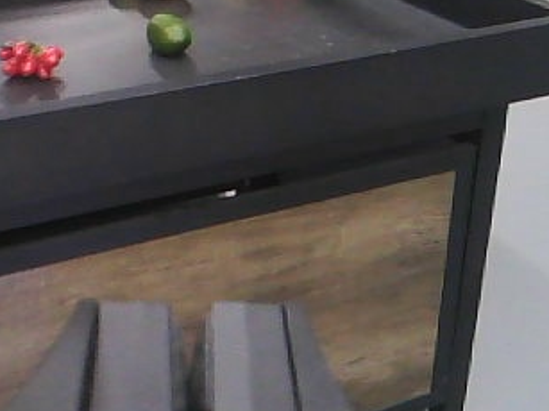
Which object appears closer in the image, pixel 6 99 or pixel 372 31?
pixel 6 99

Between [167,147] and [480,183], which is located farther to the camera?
[480,183]

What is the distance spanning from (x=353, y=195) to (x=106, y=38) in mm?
411

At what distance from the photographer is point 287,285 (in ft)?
3.892

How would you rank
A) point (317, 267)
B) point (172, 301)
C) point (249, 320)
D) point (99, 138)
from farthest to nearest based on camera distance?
point (317, 267)
point (172, 301)
point (99, 138)
point (249, 320)

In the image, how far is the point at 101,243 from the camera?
1016mm

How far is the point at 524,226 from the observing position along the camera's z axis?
84.72 inches

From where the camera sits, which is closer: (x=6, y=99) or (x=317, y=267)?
(x=6, y=99)

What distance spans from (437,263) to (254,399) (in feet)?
4.048

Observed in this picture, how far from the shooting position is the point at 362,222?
1.201 metres

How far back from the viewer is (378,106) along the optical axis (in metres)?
1.026

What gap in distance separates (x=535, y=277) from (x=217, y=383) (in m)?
1.946

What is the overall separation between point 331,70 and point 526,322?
3.367 ft

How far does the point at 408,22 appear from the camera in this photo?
1308 mm

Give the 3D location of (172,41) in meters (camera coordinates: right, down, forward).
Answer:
(-0.134, -0.216, 1.142)

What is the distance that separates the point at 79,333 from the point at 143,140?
802mm

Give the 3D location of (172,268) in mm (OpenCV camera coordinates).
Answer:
(-125, 78, 1083)

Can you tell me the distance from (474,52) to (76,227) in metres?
0.512

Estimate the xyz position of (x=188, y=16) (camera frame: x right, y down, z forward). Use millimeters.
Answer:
(-130, -288, 1319)

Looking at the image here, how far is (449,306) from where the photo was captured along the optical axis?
4.458 ft

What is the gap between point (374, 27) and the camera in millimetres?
1281

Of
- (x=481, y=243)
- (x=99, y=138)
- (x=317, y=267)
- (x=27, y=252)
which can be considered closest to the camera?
(x=99, y=138)

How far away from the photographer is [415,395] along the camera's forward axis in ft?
4.653
